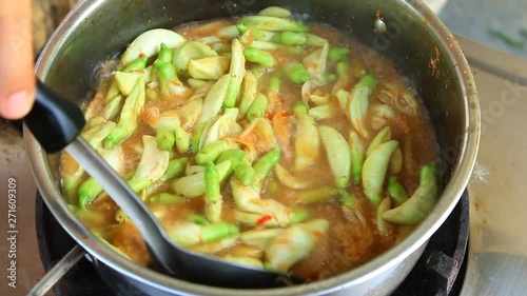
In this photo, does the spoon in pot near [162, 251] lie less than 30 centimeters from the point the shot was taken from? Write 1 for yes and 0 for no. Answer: 0
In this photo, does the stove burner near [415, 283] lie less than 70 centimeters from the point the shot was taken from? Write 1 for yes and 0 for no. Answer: 1
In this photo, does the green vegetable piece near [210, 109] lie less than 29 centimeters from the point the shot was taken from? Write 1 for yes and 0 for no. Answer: 0
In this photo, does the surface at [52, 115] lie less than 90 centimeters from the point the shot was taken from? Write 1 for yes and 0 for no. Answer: 1
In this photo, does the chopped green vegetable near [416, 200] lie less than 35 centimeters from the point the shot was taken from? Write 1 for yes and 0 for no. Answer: 0
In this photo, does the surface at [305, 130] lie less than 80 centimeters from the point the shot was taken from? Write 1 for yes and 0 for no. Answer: 1
